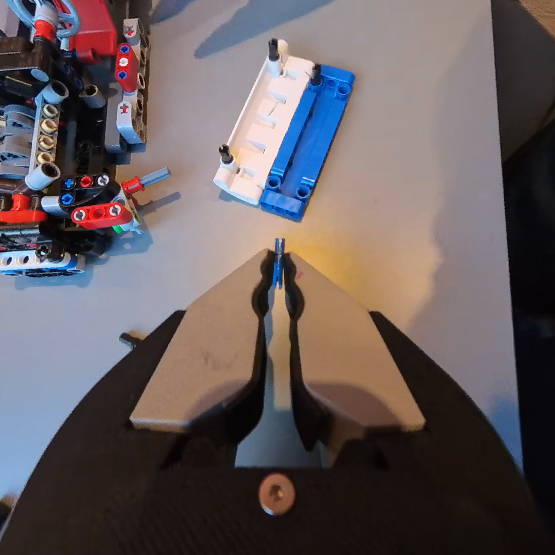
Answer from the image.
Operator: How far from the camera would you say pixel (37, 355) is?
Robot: 15.1 cm
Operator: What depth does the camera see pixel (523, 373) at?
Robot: 15.1 cm
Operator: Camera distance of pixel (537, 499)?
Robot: 14.1 cm
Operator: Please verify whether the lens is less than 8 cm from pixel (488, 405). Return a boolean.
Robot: false
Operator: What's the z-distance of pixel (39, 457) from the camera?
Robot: 14.1 cm
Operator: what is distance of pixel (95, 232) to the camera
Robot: 15.2 cm
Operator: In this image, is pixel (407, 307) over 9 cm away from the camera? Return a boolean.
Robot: true
